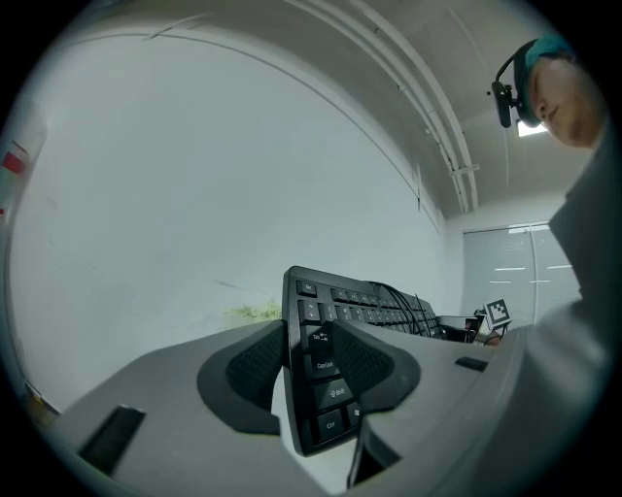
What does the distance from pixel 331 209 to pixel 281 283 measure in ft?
1.225

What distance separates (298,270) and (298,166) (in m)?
0.546

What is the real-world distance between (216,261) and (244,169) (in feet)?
1.025

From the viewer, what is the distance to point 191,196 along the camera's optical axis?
345 millimetres

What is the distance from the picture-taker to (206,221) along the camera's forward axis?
0.368m

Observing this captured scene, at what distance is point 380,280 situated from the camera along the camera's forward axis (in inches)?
30.87

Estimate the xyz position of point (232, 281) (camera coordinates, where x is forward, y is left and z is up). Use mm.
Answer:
(398, 234, -99)

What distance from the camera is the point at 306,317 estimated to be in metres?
0.111

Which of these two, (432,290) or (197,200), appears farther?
(432,290)

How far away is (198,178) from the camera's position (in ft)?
1.164

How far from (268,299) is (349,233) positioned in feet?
1.469

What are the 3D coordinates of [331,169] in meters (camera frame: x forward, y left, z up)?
(0.640, -0.094, 0.375)

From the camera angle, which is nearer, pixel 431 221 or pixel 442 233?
pixel 431 221

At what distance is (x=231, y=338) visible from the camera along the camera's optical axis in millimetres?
72

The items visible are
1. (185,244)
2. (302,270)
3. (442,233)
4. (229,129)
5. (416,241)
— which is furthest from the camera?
(442,233)

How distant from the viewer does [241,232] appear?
1.384 feet

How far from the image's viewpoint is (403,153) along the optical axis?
4.198 ft

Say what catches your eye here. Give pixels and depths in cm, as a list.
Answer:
- keyboard (364, 304): 14.1 cm
